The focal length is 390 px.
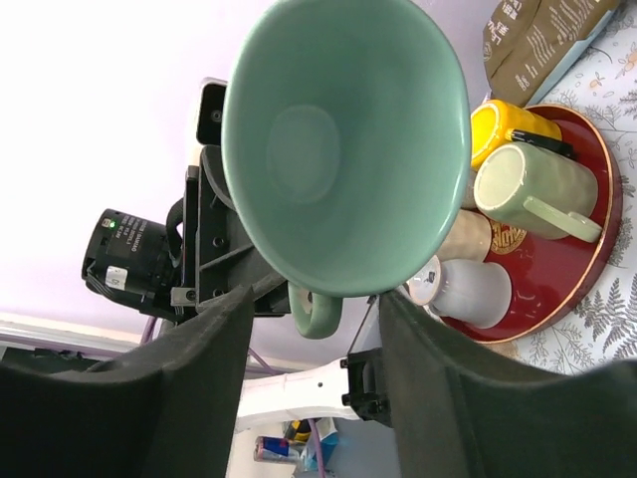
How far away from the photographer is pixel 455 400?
66 mm

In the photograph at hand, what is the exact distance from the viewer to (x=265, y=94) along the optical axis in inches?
4.72

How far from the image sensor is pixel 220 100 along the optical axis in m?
0.252

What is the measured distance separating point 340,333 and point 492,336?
0.424 metres

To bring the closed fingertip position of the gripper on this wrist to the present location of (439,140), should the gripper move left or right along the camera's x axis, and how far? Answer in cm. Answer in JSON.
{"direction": "right", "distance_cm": 4.3}

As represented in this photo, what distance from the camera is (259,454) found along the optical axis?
866 mm

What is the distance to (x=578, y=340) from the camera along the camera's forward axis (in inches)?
14.78

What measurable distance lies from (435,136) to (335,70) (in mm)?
41

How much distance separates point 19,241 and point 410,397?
78.2 cm

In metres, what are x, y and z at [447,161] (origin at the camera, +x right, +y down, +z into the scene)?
(0.044, -0.028, 0.134)

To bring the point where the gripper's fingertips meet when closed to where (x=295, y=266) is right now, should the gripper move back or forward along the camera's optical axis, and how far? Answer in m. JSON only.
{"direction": "back", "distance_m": 0.031}

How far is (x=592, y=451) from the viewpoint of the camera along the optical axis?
38 millimetres

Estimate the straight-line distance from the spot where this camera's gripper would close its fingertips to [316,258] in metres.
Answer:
0.027

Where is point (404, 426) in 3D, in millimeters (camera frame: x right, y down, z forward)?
(23, 50, 106)

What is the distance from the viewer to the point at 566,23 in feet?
1.469

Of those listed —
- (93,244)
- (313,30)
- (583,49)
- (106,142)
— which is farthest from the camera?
(106,142)

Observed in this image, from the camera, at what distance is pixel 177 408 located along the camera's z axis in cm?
7.2

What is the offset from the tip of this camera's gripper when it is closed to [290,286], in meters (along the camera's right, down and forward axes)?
(-0.010, -0.002, 0.011)

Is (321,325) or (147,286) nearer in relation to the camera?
(321,325)

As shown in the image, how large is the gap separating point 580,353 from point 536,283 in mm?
89

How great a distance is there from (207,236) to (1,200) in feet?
2.030

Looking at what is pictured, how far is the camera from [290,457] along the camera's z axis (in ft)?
2.877

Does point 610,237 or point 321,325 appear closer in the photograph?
point 321,325

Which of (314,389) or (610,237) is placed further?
(314,389)

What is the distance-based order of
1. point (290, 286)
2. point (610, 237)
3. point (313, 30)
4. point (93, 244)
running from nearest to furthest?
point (313, 30), point (290, 286), point (93, 244), point (610, 237)

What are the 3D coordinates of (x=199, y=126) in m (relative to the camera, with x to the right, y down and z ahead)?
(-0.078, -0.076, 0.254)

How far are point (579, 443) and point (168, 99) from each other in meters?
0.662
